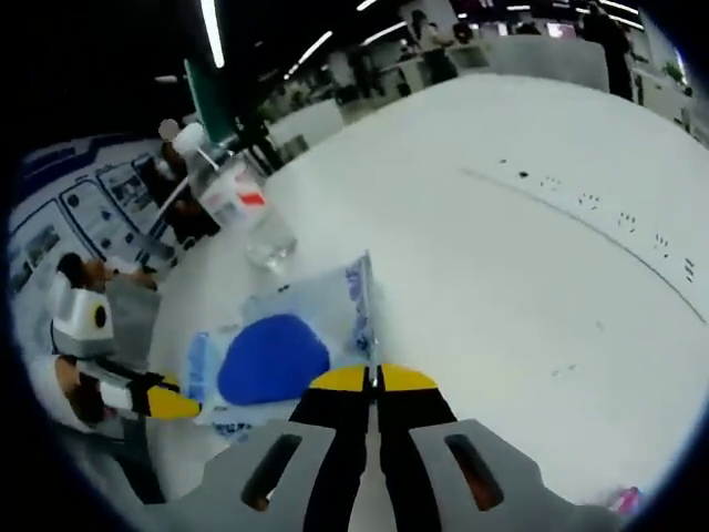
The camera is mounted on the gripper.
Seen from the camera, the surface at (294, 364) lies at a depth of one hundred forty-one millimetres.
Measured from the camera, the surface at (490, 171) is two hundred four millimetres away.
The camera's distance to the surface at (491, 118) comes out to two hundred eighty-nine millimetres.
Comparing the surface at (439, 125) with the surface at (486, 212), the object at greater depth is the surface at (439, 125).
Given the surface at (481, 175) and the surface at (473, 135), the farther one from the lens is the surface at (473, 135).
